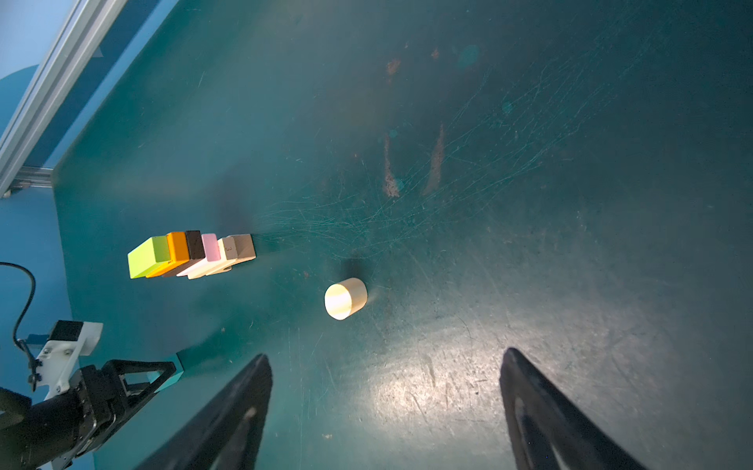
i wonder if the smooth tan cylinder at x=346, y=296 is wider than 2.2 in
no
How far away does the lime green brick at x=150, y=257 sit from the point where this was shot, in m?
Estimated at 0.25 m.
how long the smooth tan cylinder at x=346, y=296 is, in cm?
around 4 cm
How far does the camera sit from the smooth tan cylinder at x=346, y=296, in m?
Somewhere near 0.24 m.
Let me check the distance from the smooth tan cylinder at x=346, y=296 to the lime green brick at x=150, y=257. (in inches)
roughly 7 in
